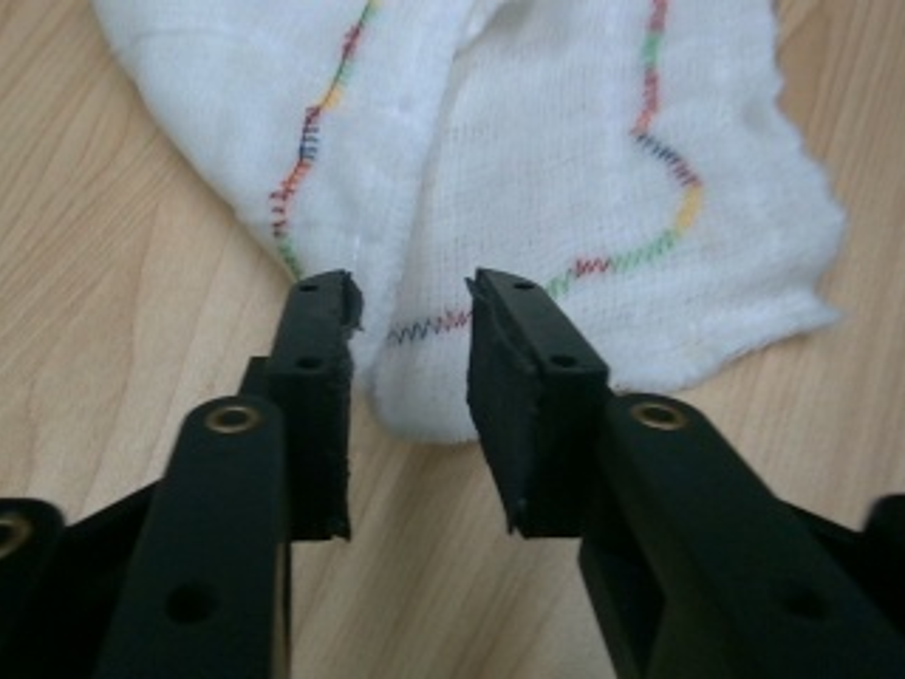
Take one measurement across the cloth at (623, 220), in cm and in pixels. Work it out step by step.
Real span ≈ 14.0 cm
Endpoints: (244, 220), (841, 220)
Span in the image = 841 - 244 = 597 px
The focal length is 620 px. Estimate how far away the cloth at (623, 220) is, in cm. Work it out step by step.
Depth = focal length · real span / span in the image = 620 · 14.0 / 597 = 14.5 cm
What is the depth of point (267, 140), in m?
0.146
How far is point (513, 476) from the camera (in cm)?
8.6
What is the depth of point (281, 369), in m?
0.080
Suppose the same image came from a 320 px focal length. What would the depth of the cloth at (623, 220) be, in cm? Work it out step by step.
Depth = focal length · real span / span in the image = 320 · 14.0 / 597 = 7.5 cm
